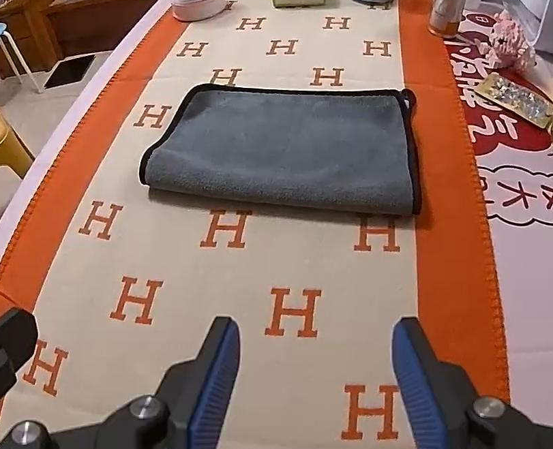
Query: Which sits closer to the camera, point (473,351) or point (548,138), in this frame?
Result: point (473,351)
Query: Could you work out the distance between point (351,290) and point (548,138), in inches? Just the number.
Result: 13.9
Query: does point (346,413) sit closer to the lens than point (351,290) does
True or false?
Result: True.
Query: If I'm looking through this camera, how far away is point (153,432), in inches? Just the number.
Result: 3.0
Query: Can you tell if point (337,384) is more than 25 in away from the camera? True or false?
Result: False.
